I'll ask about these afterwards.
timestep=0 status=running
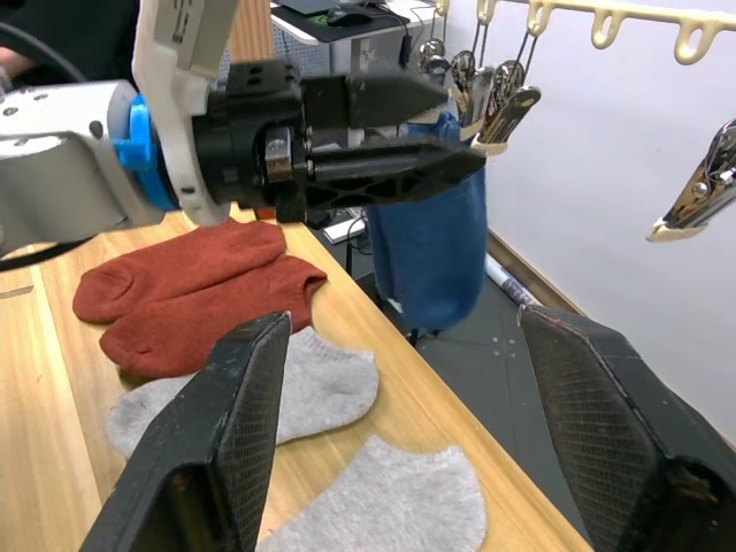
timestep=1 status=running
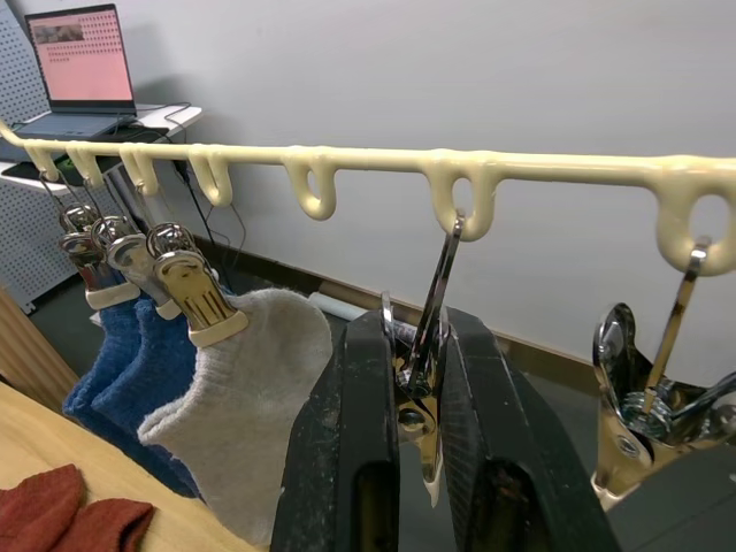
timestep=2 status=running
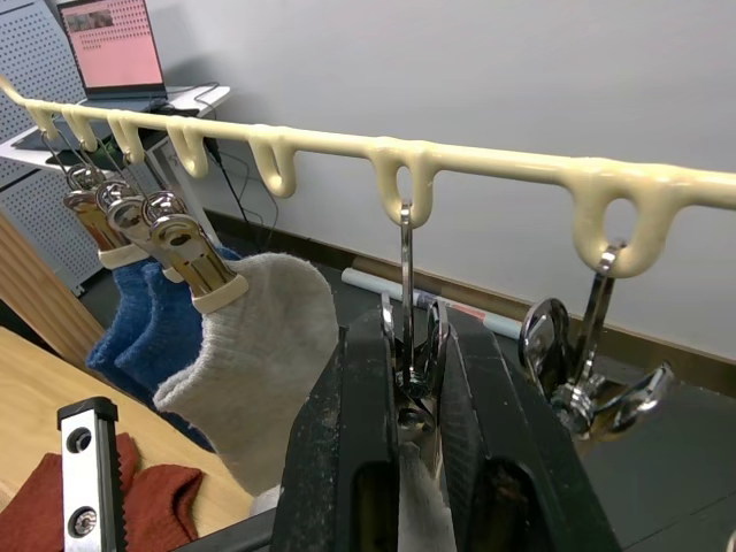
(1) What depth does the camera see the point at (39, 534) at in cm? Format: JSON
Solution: {"estimate_cm": 30.1}
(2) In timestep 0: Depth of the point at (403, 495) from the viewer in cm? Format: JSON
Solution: {"estimate_cm": 28.4}
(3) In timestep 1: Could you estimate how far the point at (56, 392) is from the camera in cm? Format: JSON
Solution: {"estimate_cm": 45.3}
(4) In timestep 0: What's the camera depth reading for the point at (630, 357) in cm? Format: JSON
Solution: {"estimate_cm": 7.3}
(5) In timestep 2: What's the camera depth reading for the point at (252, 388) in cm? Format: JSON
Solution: {"estimate_cm": 15.5}
